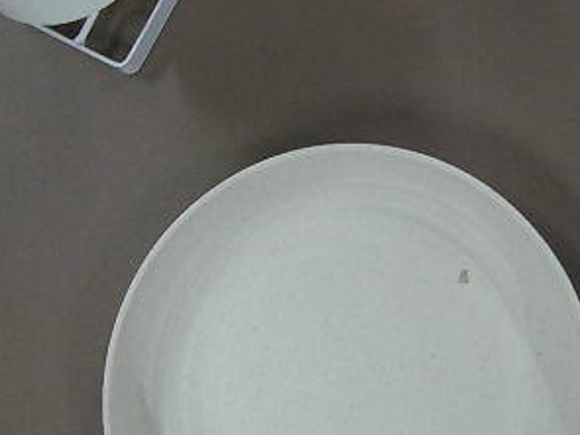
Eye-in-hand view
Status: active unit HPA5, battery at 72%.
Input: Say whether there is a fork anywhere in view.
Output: No, there is no fork in view.
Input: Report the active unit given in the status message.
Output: The active unit is HPA5.
Input: distance from camera to the round cream-white plate near (350, 382)? Report lengths in cm. Answer in JSON.
Output: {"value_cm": 39.4}
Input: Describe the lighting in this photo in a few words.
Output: Dim and fairly even.
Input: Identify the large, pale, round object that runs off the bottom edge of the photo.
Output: It is a shallow off-white plate.
Input: quick q: point (439, 26) under 70 centimeters from the cam? Answer in JSON.
Output: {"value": true}
